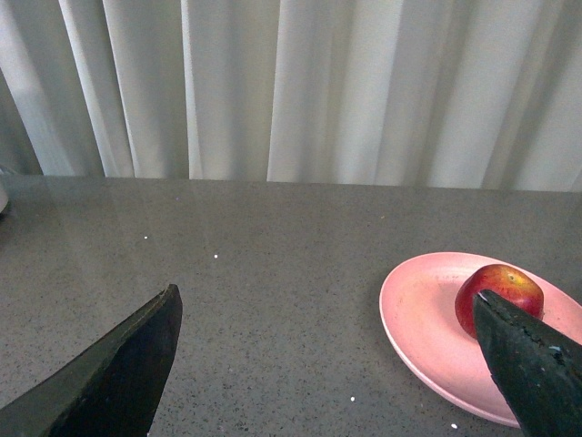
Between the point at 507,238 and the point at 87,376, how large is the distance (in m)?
0.615

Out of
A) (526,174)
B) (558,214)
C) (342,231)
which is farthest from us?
(526,174)

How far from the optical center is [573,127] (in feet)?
2.085

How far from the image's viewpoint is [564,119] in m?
0.632

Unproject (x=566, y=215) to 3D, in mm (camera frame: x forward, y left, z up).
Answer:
(618, -476, 14)

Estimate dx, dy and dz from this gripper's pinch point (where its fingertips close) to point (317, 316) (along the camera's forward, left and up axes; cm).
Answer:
(31.5, -2.3, -8.5)

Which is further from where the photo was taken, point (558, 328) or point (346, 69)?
point (346, 69)

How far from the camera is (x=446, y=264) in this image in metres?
0.471

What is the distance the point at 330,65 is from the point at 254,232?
0.310m

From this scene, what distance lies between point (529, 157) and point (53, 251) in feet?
2.739

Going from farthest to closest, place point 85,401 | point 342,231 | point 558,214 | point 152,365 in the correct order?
point 558,214 > point 342,231 > point 152,365 > point 85,401

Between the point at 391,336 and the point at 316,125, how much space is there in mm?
427

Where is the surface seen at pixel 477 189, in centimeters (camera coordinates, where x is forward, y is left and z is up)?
(69.8, -36.3, 6.5)

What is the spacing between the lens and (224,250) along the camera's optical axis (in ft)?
1.727

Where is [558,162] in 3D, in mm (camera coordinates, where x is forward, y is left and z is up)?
(674, -504, 115)

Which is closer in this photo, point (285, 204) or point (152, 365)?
point (152, 365)

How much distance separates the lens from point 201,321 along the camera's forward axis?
0.410 metres

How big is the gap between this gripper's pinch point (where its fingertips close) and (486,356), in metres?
0.045

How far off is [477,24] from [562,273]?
395 mm

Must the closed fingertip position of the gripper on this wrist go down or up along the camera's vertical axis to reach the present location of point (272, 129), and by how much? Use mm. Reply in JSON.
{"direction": "up", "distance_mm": 190}

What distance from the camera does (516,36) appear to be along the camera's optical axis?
1.835ft

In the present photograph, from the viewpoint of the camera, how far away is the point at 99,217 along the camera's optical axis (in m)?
0.608

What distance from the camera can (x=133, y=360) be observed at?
7.6 centimetres

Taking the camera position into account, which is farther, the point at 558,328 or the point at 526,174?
the point at 526,174

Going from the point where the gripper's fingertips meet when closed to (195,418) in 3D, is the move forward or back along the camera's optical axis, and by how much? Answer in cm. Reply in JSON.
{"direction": "forward", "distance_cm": 21.3}

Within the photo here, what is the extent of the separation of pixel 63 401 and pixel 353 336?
0.361 metres

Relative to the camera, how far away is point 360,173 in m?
0.702
